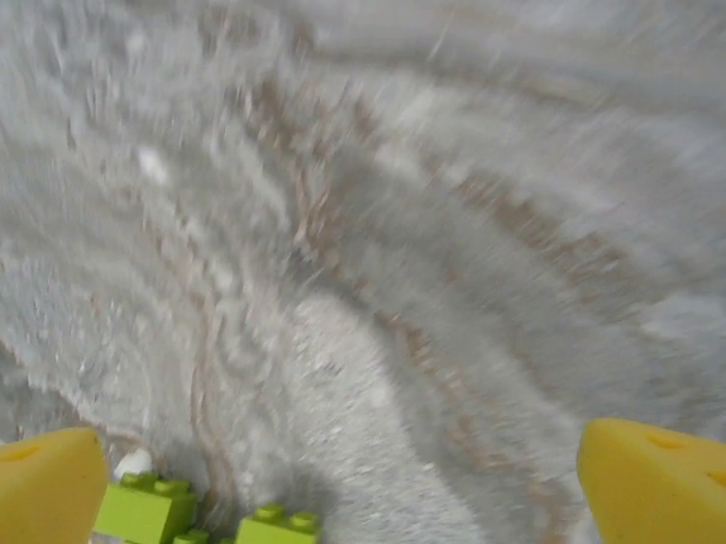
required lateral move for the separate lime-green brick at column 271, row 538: left
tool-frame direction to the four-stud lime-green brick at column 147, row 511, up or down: down
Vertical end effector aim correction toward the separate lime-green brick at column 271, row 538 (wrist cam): down
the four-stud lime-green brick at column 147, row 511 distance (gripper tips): 0.159 metres
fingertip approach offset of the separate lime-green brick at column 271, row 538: 0.064 metres
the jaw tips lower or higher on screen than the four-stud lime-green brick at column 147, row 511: higher
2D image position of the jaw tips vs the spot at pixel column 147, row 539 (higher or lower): higher
